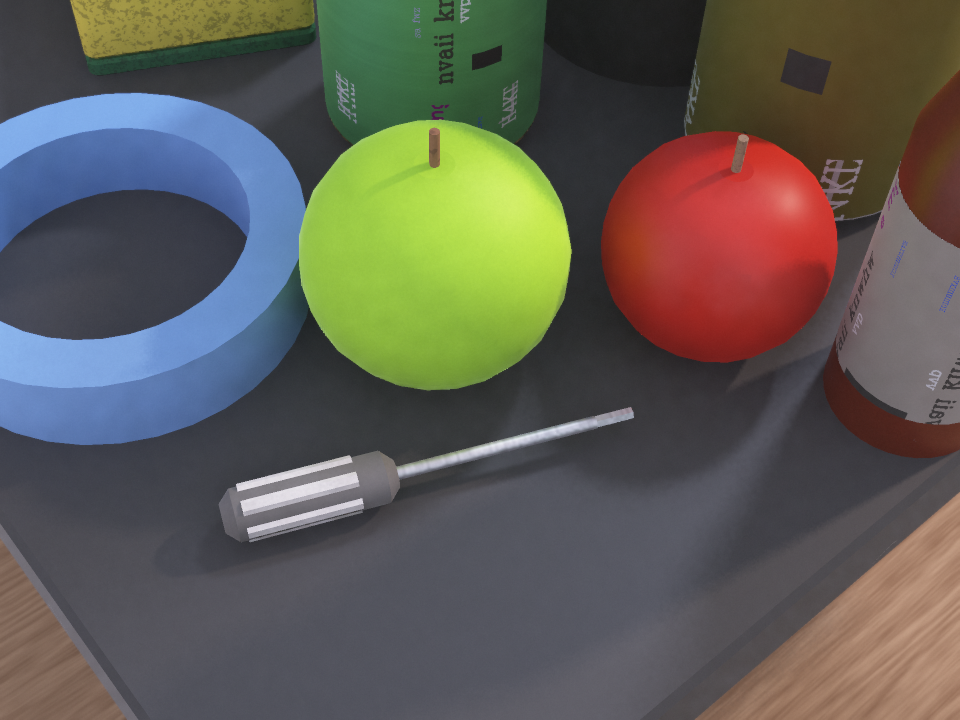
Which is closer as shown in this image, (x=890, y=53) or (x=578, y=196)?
(x=890, y=53)

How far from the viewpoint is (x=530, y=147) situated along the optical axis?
15.99 inches

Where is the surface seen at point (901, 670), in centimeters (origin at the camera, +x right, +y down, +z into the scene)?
(30.2, 22.3, 95.6)

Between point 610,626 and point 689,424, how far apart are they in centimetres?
6.2

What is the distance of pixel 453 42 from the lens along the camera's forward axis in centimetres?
35.7

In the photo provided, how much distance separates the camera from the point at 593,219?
15.28 inches

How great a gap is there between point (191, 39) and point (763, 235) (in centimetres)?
20.1

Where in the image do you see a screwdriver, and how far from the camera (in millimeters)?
(357, 483), 315 millimeters

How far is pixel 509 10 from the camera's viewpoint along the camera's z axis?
14.07 inches

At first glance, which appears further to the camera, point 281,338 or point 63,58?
point 63,58

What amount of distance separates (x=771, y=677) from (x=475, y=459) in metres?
0.687

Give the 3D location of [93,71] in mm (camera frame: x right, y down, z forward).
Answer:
(-122, -91, 419)

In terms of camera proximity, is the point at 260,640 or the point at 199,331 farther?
the point at 199,331

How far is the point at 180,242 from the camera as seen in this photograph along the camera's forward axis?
379 millimetres

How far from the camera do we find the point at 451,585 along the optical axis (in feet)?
1.029

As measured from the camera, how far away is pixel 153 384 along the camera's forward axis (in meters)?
0.322

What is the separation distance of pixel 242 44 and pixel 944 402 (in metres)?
0.242

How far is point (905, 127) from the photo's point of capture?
14.06 inches
